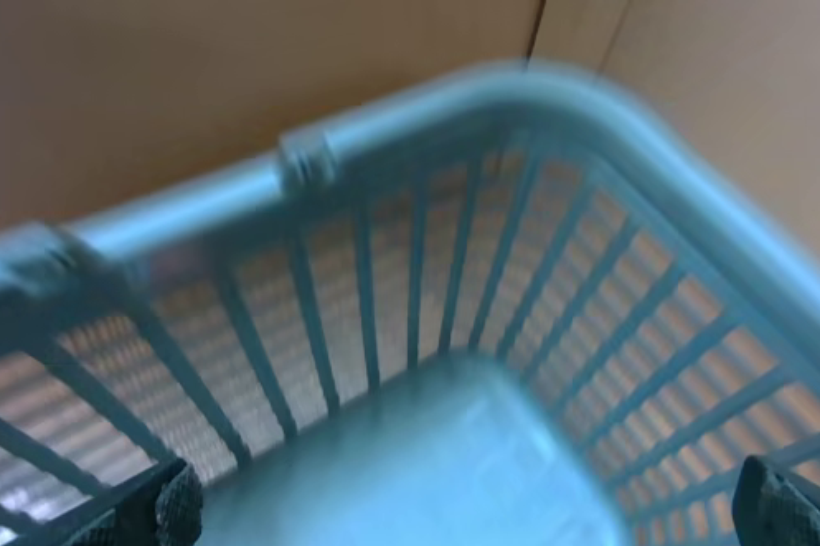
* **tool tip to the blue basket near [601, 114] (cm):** 24.0
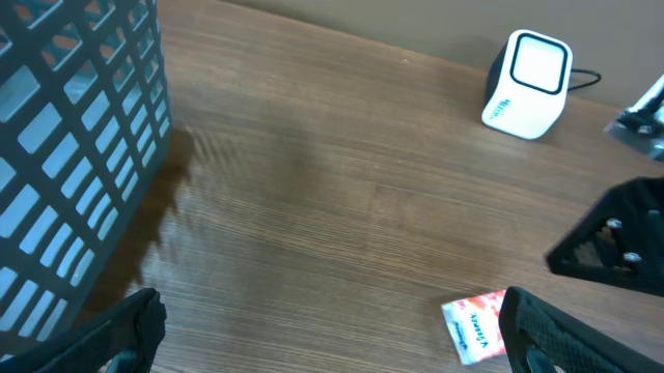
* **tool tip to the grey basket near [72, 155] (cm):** 18.7
